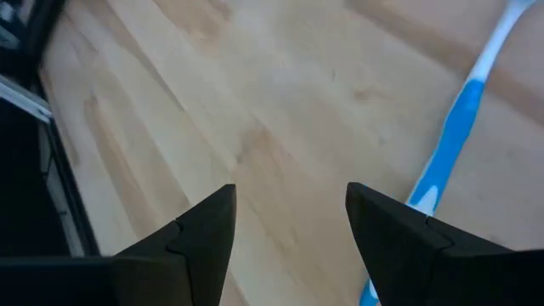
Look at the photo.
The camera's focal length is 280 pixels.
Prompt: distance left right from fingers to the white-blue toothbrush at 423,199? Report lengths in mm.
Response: With respect to the gripper tips, the lateral displacement of the white-blue toothbrush at 423,199 is 59 millimetres to the right.

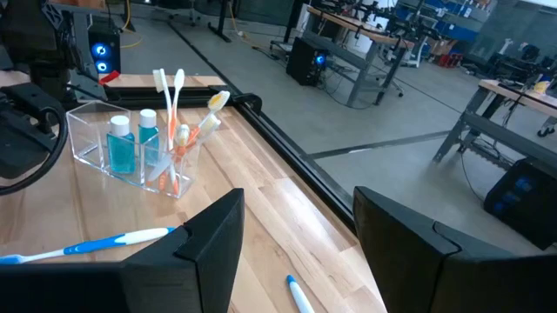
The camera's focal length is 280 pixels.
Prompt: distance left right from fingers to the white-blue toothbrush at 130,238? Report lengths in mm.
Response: With respect to the gripper tips, the lateral displacement of the white-blue toothbrush at 130,238 is 187 millimetres to the left.

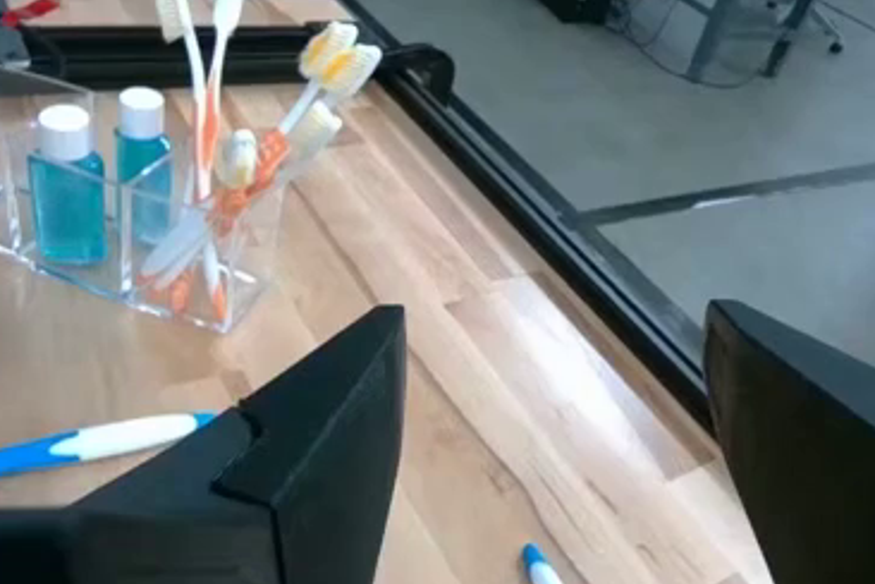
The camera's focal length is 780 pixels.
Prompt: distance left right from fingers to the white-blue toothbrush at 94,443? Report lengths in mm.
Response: With respect to the gripper tips, the lateral displacement of the white-blue toothbrush at 94,443 is 187 millimetres to the left.

